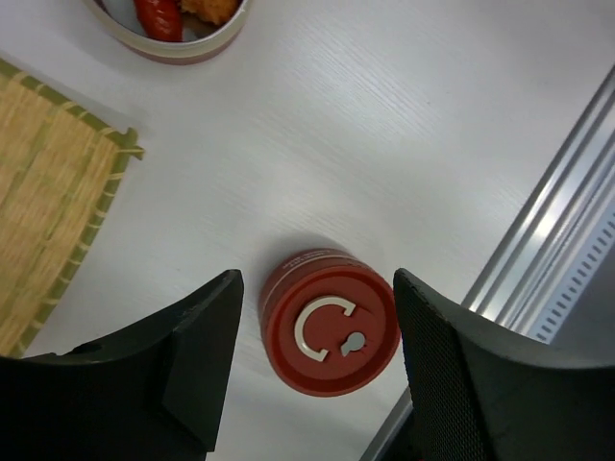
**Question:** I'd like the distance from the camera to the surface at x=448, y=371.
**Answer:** 0.09 metres

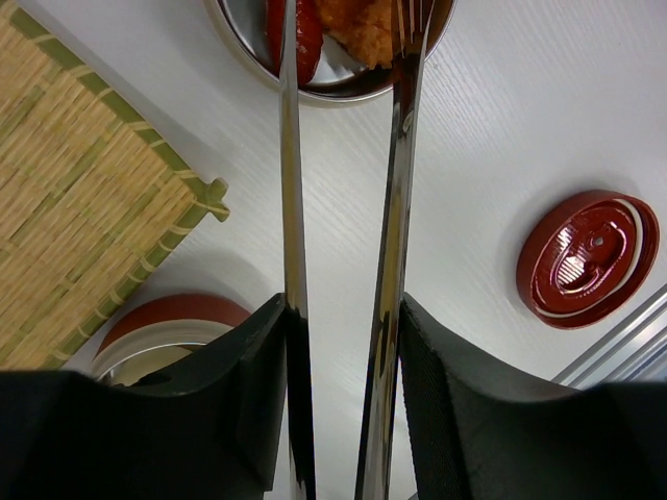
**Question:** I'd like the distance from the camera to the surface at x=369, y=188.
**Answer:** 0.26 metres

